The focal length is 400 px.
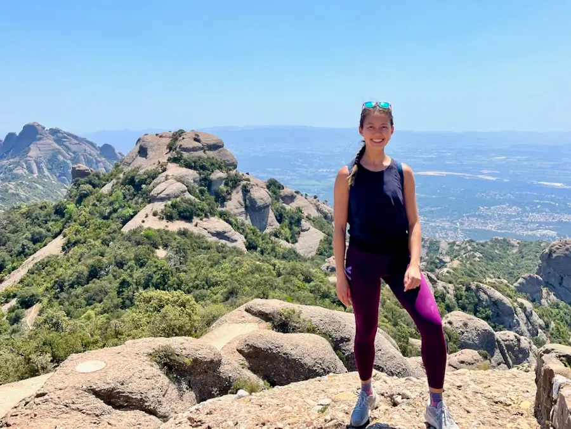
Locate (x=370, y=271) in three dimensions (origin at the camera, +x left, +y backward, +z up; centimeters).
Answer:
(-90, -425, -60)

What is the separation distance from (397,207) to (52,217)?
191ft

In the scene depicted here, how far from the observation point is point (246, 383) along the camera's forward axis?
8422 millimetres

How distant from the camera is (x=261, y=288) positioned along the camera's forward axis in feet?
84.9

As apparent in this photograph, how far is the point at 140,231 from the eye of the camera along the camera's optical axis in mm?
40125

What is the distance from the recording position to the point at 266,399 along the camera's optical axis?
625 cm

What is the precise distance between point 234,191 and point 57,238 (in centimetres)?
2286

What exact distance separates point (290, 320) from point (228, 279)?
17006mm

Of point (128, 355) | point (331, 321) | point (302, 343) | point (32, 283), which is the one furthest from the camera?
point (32, 283)

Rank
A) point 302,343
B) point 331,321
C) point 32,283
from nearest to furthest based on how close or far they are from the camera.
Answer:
point 302,343, point 331,321, point 32,283

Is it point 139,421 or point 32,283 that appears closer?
point 139,421

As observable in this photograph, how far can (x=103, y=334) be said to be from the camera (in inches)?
590

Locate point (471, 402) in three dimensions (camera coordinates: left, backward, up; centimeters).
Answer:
(-239, -517, -243)

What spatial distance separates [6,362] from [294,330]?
7.69m

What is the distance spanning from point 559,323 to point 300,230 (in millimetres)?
34073

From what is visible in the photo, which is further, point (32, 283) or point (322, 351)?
point (32, 283)

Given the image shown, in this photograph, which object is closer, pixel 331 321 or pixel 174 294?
pixel 331 321

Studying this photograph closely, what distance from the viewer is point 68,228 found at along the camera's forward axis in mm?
45969

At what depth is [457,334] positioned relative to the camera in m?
25.2

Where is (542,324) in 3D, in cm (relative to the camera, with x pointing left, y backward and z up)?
(-2803, -4369, -1199)

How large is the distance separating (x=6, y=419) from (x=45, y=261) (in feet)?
122

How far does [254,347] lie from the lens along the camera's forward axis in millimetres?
10000

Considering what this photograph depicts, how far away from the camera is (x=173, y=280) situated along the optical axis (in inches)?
1217
